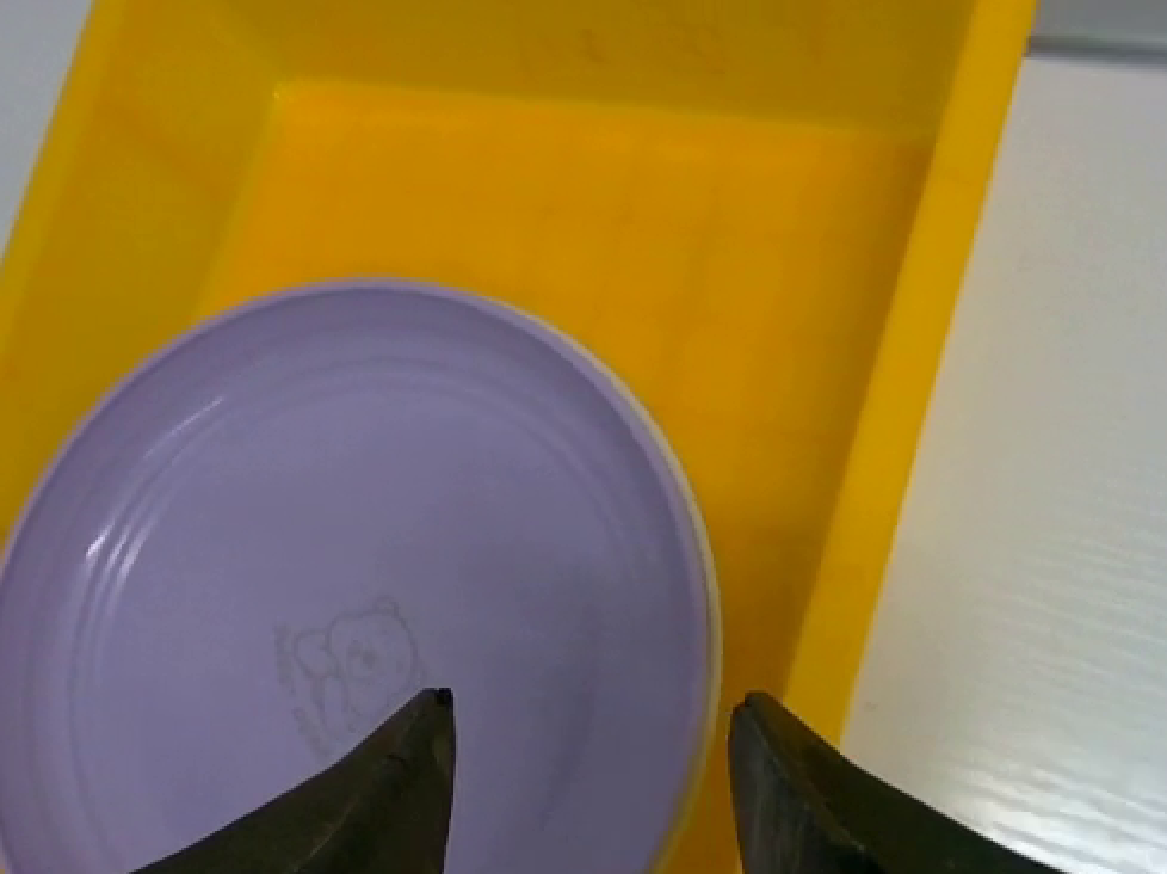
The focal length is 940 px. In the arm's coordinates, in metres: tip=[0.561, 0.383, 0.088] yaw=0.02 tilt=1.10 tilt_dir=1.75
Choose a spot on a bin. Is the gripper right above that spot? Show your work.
Bin: at (881, 469)
Going straight down, the gripper lands at: (681, 733)
Error right in the picture: about 0.047 m
Error up in the picture: about 0.048 m
Picture right, in the arm's axes = (cos(yaw), sin(yaw)) = (cos(0.02), sin(0.02)) = (1.000, 0.020)
Picture up, in the arm's axes = (-sin(yaw), cos(yaw)) = (-0.020, 1.000)
Move = error right * picture right + error up * picture up = 0.047 * (1.000, 0.020) + 0.048 * (-0.020, 1.000) = (0.046, 0.049) m
Target = tip + move = (0.561, 0.383) + (0.046, 0.049) = (0.607, 0.432) m
Distance to move = sqrt(0.046^2 + 0.049^2) = 0.067 m
Lined up (within 0.02 m)? 0.067 >= 0.02, so no
